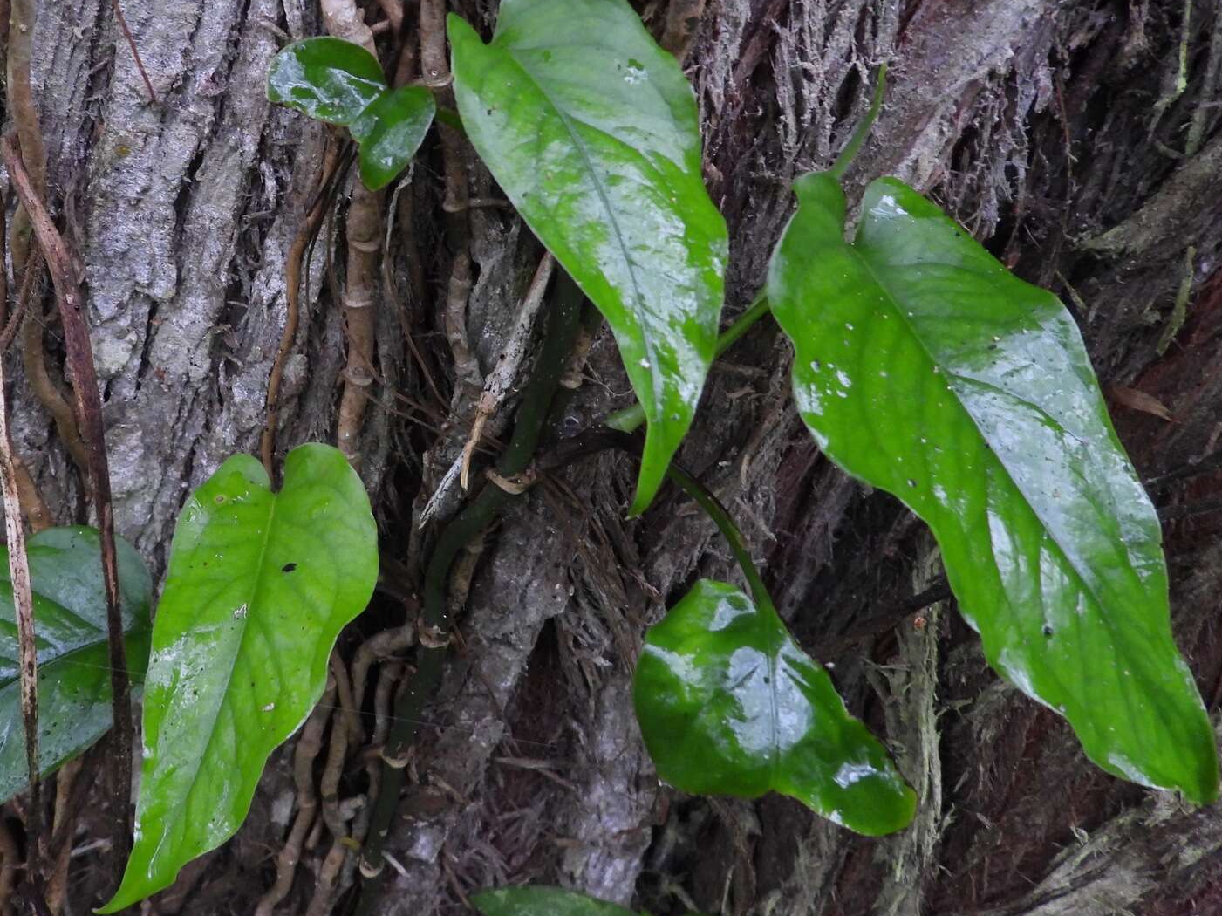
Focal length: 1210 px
**Question:** Is the surface at 1063,818 farther from the camera than the surface at 551,79, or is it the other way around? Use a full sentence.
**Answer:** Of the surface at 1063,818 and the surface at 551,79, the more remote from the camera is the surface at 1063,818.

**Question:** How far are the surface at 1140,172 and the small green leaflet seen at 993,464 from each other? Give it in centimeters. Round it. Use a full sentence.
**Answer:** The small green leaflet seen at 993,464 lies at a distance from the surface at 1140,172 of about 10 cm.

**Question:** Give the 3D distance separating the surface at 1063,818 and the surface at 1193,23. Give it in centimeters. Round it. Use a full sentence.
**Answer:** The estimated distance from the surface at 1193,23 to the surface at 1063,818 is 19 cm.

**Question:** Report the depth value at the small green leaflet seen at 993,464. Give it in centimeters. Round it. Use a full sentence.
**Answer:** The camera depth at the small green leaflet seen at 993,464 is 22 cm.

**Question:** depth of the surface at 1140,172
Give it in centimeters. Round it. Use a full sentence.
**Answer:** Measured from the camera, the surface at 1140,172 is 27 cm away.

